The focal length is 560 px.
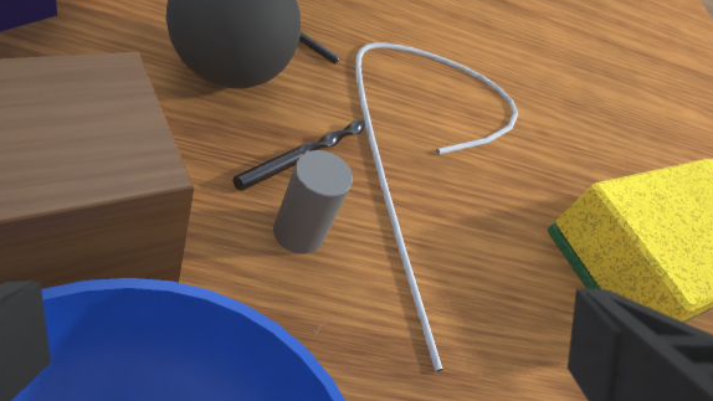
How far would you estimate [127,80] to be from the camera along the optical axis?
16.7 centimetres

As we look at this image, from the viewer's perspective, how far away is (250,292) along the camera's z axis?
0.657 ft

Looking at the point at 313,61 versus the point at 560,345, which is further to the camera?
the point at 313,61

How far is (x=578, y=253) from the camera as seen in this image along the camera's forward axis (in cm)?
25.3

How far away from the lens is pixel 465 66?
33.3 cm

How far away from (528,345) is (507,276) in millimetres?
32

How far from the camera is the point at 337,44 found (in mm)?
306

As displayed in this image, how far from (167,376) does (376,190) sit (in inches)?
4.76

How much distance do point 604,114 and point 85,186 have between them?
313 mm

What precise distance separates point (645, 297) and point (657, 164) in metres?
0.142

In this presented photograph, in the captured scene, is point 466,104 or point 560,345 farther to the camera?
point 466,104

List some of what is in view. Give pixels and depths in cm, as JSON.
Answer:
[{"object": "ball", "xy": [234, 24], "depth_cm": 21.6}, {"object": "block", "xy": [75, 173], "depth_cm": 14.3}, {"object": "sponge", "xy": [667, 238], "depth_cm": 23.3}, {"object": "cylinder", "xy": [312, 200], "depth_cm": 19.0}]

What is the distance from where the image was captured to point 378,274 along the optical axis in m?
0.222

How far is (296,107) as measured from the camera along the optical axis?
0.869 ft

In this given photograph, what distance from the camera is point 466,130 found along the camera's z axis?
0.971 ft

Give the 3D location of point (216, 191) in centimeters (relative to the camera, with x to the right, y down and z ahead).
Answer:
(-5.5, -0.3, 22.2)

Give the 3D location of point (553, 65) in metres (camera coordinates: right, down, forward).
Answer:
(0.132, -0.091, 0.369)

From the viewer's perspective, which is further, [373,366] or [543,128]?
[543,128]
